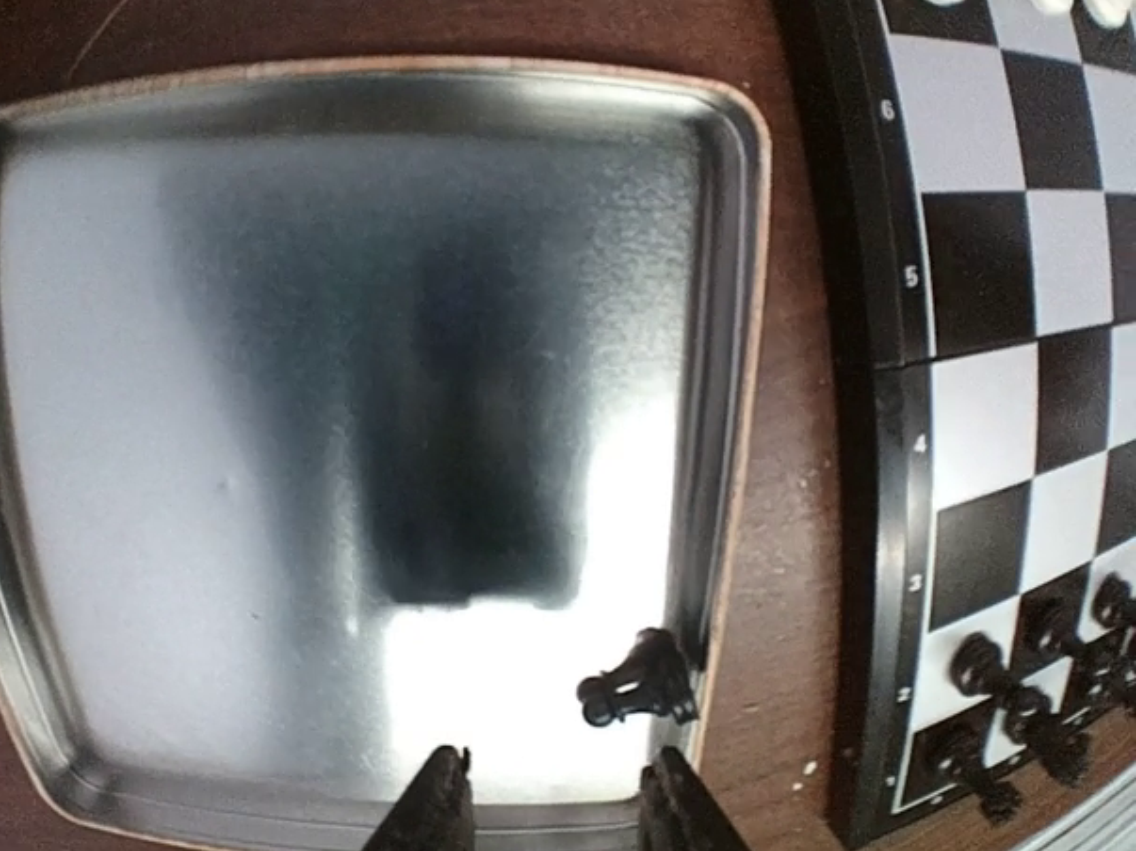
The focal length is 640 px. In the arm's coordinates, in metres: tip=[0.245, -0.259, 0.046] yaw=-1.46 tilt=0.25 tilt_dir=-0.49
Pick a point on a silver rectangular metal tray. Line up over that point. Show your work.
Silver rectangular metal tray: pixel (341, 371)
Going straight down, the gripper lands at: (531, 657)
Error right in the picture ≈ -0.034 m
Error up in the picture ≈ 0.061 m
Picture right, in the arm's axes = (cos(yaw), sin(yaw)) = (cos(-1.46), sin(-1.46)) = (0.111, -0.994)
Picture up, in the arm's axes = (-sin(yaw), cos(yaw)) = (0.994, 0.111)
Move = error right · picture right + error up · picture up = -0.034 · (0.111, -0.994) + 0.061 · (0.994, 0.111) = (0.057, 0.041) m
Goal = tip + move = (0.245, -0.259) + (0.057, 0.041) = (0.302, -0.218) m
Distance to move = √(0.057² + 0.041²) = 0.070 m
Lined up before moving (within 0.02 m)? 0.070 ≥ 0.02, so no
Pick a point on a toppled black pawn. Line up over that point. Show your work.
Toppled black pawn: pixel (652, 682)
Going straight down, the gripper lands at: (531, 657)
Error right in the picture ≈ 0.024 m
Error up in the picture ≈ -0.002 m
Picture right, in the arm's axes = (cos(yaw), sin(yaw)) = (cos(-1.46), sin(-1.46)) = (0.111, -0.994)
Picture up, in the arm's axes = (-sin(yaw), cos(yaw)) = (0.994, 0.111)
Move = error right · picture right + error up · picture up = 0.024 · (0.111, -0.994) + (-0.002) · (0.994, 0.111) = (0.001, -0.024) m
Goal = tip + move = (0.245, -0.259) + (0.001, -0.024) = (0.246, -0.283) m
Distance to move = √(0.001² + (-0.024)²) = 0.024 m
Lined up before moving (within 0.02 m)? 0.024 ≥ 0.02, so no
